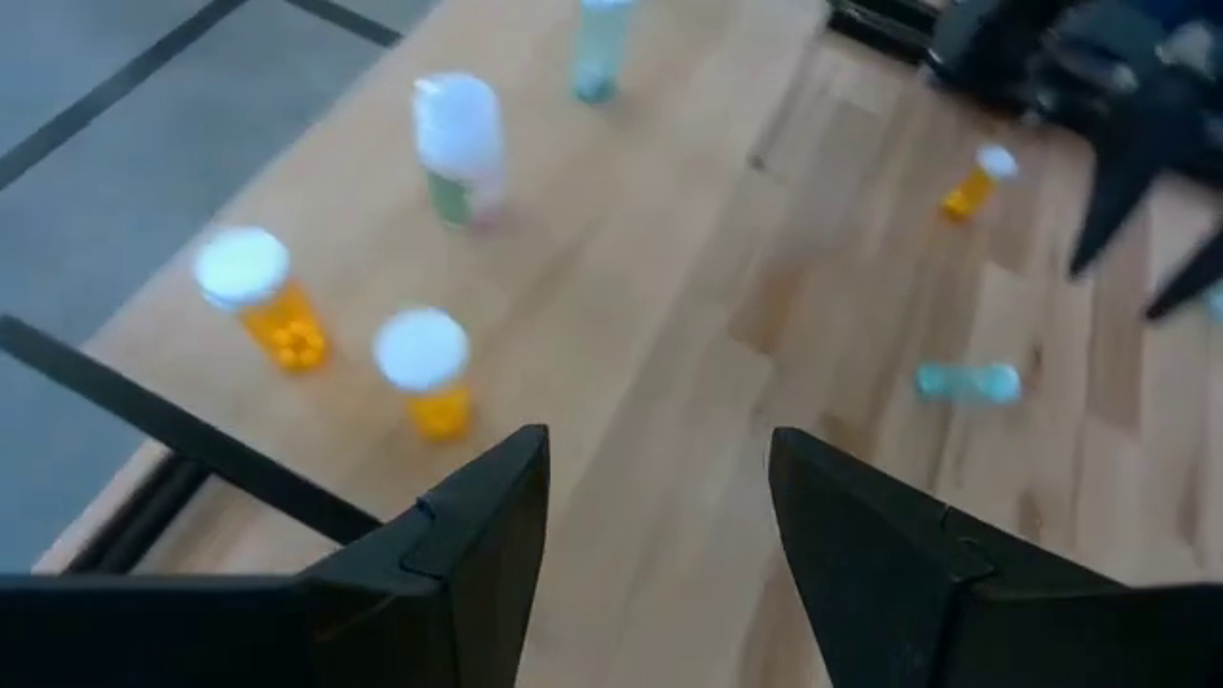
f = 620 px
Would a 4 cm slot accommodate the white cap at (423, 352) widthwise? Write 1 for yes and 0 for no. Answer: 1
